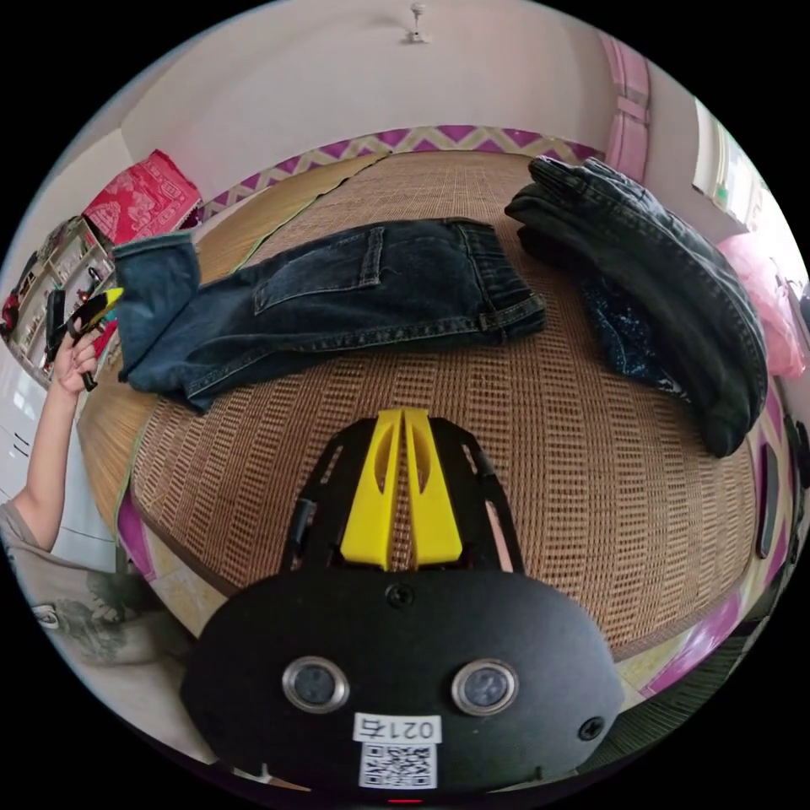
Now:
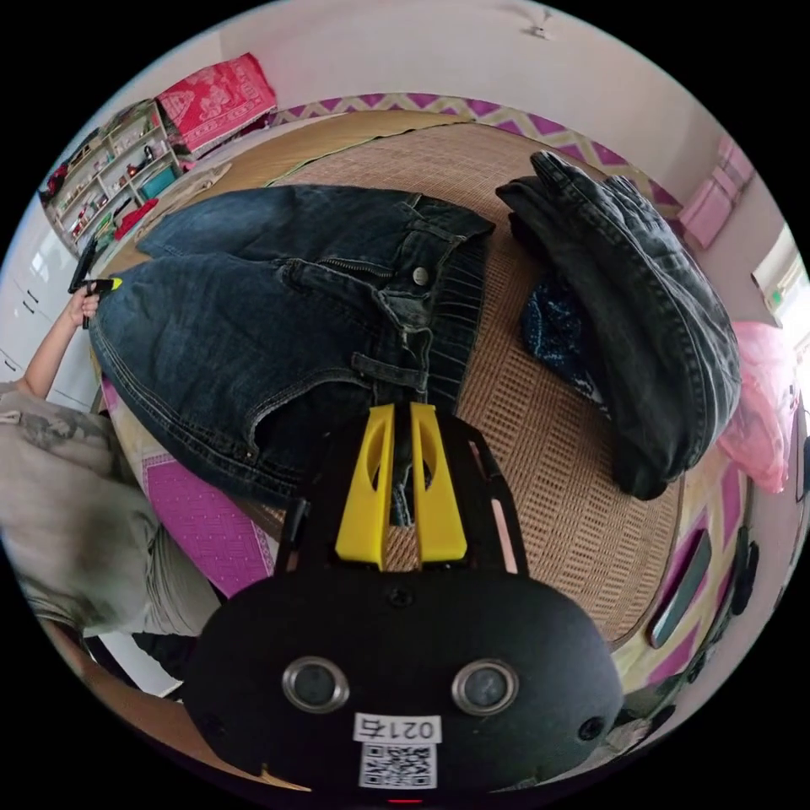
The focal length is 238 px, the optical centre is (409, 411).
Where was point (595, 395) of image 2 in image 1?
[675, 387]
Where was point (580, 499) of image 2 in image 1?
[695, 484]
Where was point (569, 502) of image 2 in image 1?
[690, 491]
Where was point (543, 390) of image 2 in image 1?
[640, 404]
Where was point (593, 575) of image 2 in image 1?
[719, 537]
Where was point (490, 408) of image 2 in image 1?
[616, 447]
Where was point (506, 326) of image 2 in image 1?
[584, 353]
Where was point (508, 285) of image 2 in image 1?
[559, 309]
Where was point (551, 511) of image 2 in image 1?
[684, 508]
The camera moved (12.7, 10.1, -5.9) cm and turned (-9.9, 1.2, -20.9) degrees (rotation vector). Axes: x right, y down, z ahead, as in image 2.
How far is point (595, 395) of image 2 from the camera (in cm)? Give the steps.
Match in image 1: (675, 387)
Lens distortion: too large to triangulate
Depth by eye ~ 30.3 cm
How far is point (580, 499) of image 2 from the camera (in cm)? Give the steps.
Match in image 1: (695, 484)
Lens distortion: too large to triangulate
Depth by eye ~ 28.3 cm
